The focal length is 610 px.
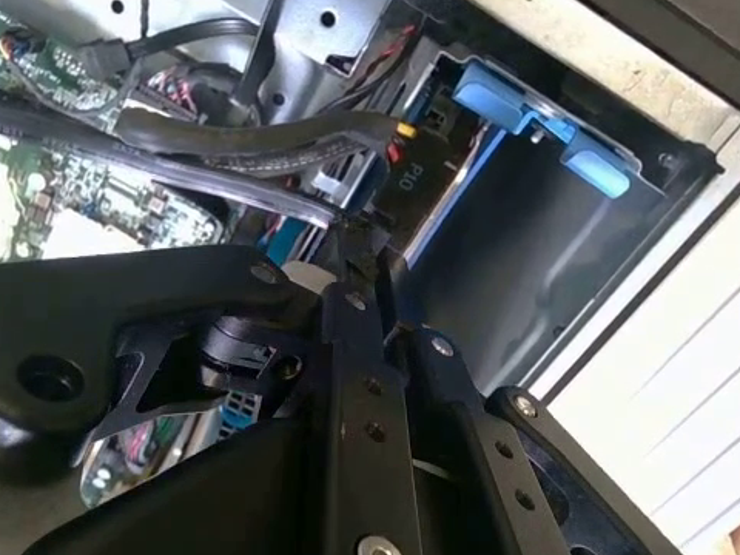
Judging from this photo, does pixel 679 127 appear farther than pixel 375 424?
Yes

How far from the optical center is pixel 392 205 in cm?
15.1

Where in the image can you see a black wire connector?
(401, 181)

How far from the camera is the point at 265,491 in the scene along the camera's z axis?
0.07 m

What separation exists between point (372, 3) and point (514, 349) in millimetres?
115

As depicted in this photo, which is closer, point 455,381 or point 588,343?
point 455,381

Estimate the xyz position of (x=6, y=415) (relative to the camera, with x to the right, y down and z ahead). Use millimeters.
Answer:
(-38, 14, 61)

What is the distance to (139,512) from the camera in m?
0.06

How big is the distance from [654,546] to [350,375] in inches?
2.03

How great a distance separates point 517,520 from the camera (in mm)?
77

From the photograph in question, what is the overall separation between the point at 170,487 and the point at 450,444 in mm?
44

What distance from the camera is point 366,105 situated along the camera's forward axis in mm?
208

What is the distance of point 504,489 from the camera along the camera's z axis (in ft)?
0.27

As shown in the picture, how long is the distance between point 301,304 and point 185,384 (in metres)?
0.03

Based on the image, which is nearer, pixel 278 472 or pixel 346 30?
pixel 278 472

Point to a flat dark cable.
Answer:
(198,174)

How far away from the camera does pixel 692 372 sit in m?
0.36

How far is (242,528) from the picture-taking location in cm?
6.7

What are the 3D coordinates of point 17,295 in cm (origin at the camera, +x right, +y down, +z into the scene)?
(-4.5, 0.2, 7.5)
